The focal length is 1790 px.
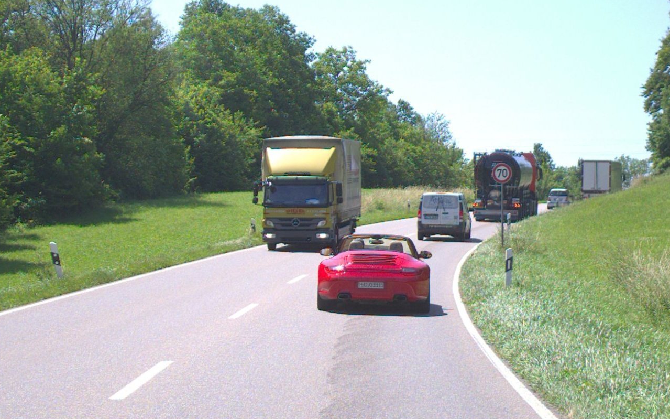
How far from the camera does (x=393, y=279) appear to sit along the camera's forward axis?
2785 cm

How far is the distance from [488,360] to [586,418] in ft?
20.2

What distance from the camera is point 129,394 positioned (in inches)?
620

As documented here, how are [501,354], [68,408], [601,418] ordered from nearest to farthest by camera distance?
[601,418]
[68,408]
[501,354]

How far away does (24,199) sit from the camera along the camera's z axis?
260 ft

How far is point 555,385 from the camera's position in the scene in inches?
646

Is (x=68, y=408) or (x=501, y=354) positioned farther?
(x=501, y=354)

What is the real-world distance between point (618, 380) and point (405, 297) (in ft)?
40.6

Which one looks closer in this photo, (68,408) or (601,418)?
(601,418)

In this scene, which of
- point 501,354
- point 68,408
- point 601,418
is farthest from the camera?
point 501,354

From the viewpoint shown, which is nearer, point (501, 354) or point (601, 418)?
point (601, 418)

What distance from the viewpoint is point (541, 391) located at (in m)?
16.6

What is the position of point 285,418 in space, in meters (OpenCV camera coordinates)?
(-0.39, 1.62, 14.04)

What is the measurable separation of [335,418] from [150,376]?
3905mm

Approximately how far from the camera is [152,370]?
60.2ft

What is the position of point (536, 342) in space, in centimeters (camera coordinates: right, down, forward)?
(234, 154, 2085)

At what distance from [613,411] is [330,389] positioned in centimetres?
348

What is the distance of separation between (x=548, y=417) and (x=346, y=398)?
201 cm

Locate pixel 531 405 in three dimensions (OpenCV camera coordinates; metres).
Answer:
(1.70, 1.67, 15.45)

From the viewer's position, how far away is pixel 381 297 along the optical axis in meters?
27.9

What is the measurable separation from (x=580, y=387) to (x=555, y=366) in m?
1.82

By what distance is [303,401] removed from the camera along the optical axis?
15411 millimetres

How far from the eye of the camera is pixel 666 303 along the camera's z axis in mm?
32474
